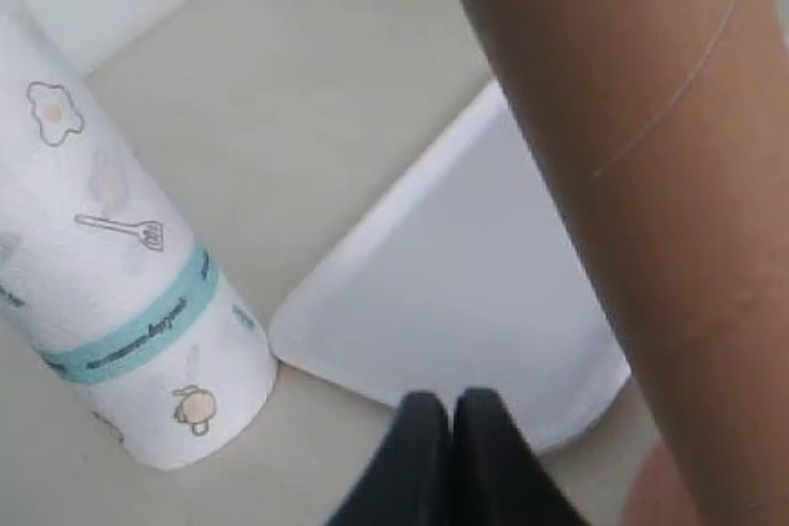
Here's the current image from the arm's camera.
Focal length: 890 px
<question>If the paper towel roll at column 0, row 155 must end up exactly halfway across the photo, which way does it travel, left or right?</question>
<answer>right</answer>
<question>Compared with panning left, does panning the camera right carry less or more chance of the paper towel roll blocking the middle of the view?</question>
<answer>less</answer>
